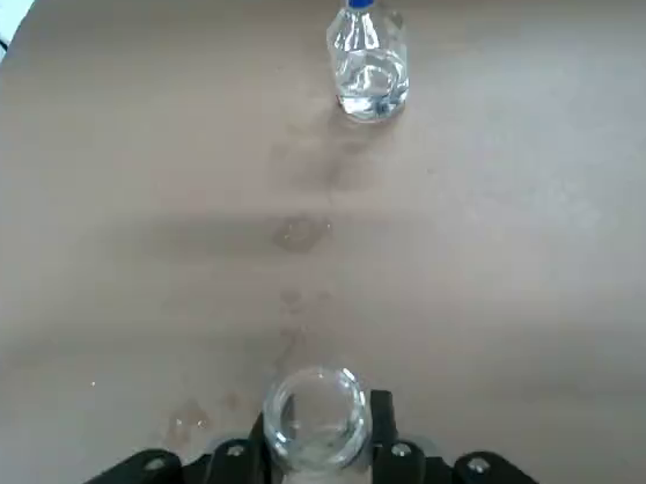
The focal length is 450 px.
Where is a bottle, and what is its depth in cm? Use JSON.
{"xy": [368, 72], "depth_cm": 32.2}
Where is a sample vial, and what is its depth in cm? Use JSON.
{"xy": [317, 403], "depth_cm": 12.8}
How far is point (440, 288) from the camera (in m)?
0.28
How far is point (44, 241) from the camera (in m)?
0.35
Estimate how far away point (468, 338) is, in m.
0.27
